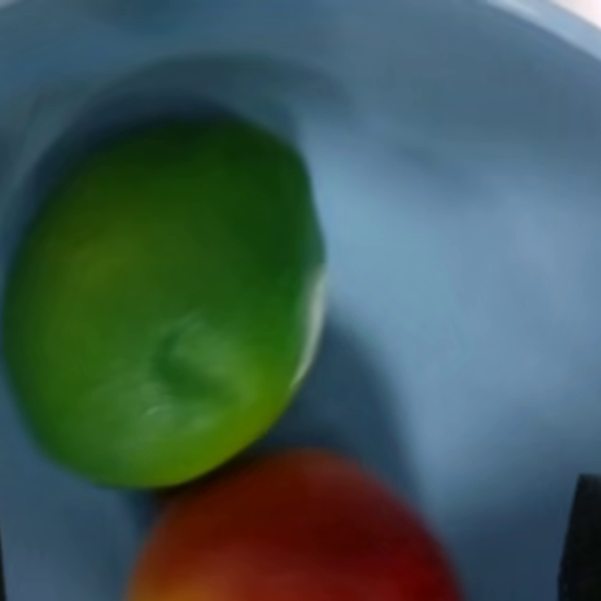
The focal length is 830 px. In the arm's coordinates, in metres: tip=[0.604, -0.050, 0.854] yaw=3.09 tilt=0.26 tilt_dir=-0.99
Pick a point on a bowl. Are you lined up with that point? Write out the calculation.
Bowl: at (544, 276)
Spot straight below the gripper: (325, 373)
Error right in the picture ≈ 0.049 m
Error up in the picture ≈ 0.029 m
Picture right, in the arm's axes = (cos(yaw), sin(yaw)) = (cos(3.09), sin(3.09)) = (-0.999, 0.052)
Picture up, in the arm's axes = (-sin(yaw), cos(yaw)) = (-0.052, -0.999)
Move = error right * picture right + error up * picture up = 0.049 * (-0.999, 0.052) + 0.029 * (-0.052, -0.999) = (-0.050, -0.026) m
Target = tip + move = (0.604, -0.050) + (-0.050, -0.026) = (0.554, -0.076) m
Distance to move = sqrt((-0.050)^2 + (-0.026)^2) = 0.056 m
Lined up (within 0.02 m)? 0.056 >= 0.02, so no
